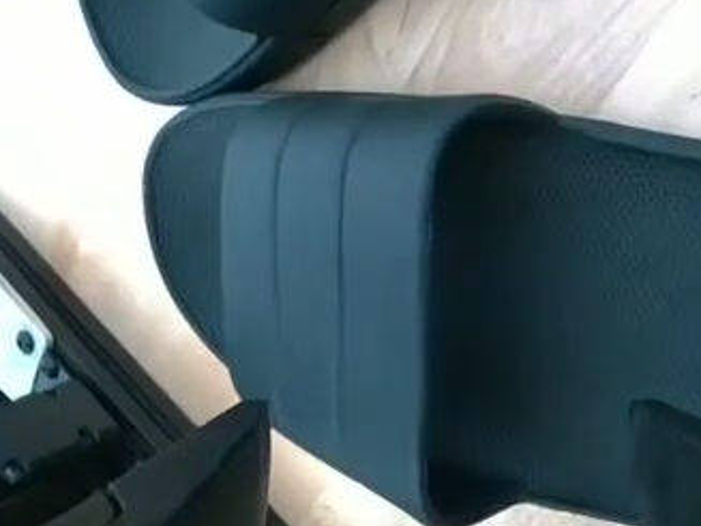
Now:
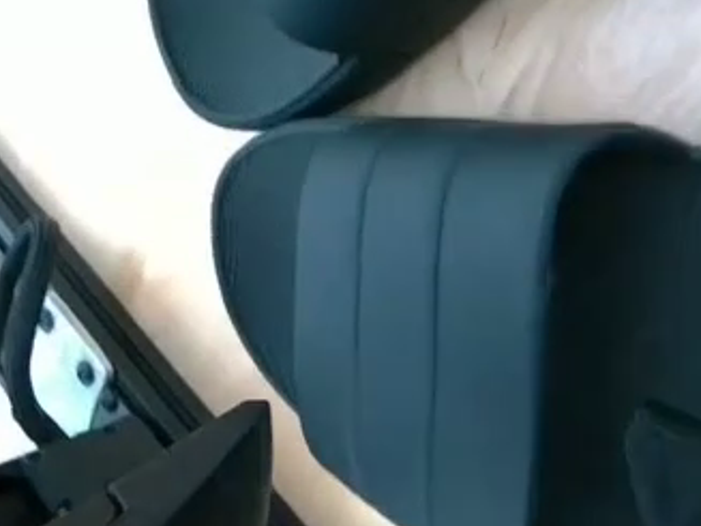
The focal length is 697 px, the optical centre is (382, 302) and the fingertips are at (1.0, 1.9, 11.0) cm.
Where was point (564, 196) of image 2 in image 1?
[441, 161]
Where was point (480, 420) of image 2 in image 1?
[380, 358]
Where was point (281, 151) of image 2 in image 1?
[207, 124]
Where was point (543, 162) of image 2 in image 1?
[424, 131]
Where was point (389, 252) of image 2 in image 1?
[300, 216]
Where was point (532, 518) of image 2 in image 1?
[426, 446]
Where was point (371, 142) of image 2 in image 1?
[286, 115]
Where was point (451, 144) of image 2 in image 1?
[352, 116]
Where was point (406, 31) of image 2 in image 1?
[320, 13]
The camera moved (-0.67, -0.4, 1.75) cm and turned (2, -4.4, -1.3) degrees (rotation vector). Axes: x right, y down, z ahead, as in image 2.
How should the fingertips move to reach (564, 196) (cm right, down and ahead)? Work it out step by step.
In image 1: (441, 161)
Lens distortion: small
Corrected for the turn = (441, 161) rotated by (-2, 4.4, 1.3) degrees = (498, 187)
Parallax in x = 498 - 564 = -66 px
Pixels from centre = 498 - 382 = 116 px
Depth = (focal length × move right - pixels from centre × move ahead) / parallax = (697 × (-0.67) - 116 × 1.75) / (-66) = (-466.99 - 203) / (-66) = -669.99 / (-66) = 10.2 cm
Right of the camera = (x - centre x) × depth / focal length = (564 - 382) × 10.2 / 697 = 2.7 cm
Down from the camera = (y - centre y) × depth / focal length = (196 - 302) × 10.2 / 697 = -1.6 cm
Offset = (right, down, depth) - fingertips = (2.7, -1.6, 10.2) - (1.0, 1.9, 11.0) = (1.7, -3.5, -0.8) cm
Is that point where the fingertips would close? no
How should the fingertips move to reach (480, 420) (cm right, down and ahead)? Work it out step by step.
In image 1: (380, 358)
Lens distortion: small
Corrected for the turn = (380, 358) rotated by (-2, 4.4, 1.3) degrees = (432, 383)
Parallax in x = 432 - 480 = -48 px
Pixels from centre = 432 - 382 = 50 px
Depth = (focal length × move right - pixels from centre × move ahead) / parallax = (697 × (-0.67) - 50 × 1.75) / (-48) = (-466.99 - 87.5) / (-48) = -554.49 / (-48) = 11.6 cm
Right of the camera = (x - centre x) × depth / focal length = (480 - 382) × 11.6 / 697 = 1.6 cm
Down from the camera = (y - centre y) × depth / focal length = (420 - 302) × 11.6 / 697 = 2.0 cm
Offset = (right, down, depth) - fingertips = (1.6, 2.0, 11.6) - (1.0, 1.9, 11.0) = (0.6, 0.1, 0.6) cm
Is that point where the fingertips would close? maybe
